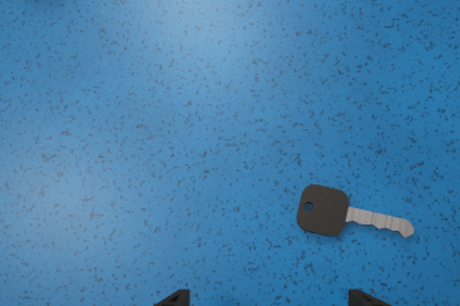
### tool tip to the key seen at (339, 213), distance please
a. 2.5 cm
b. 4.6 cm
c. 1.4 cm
b.

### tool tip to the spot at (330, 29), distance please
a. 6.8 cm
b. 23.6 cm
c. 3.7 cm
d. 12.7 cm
d.

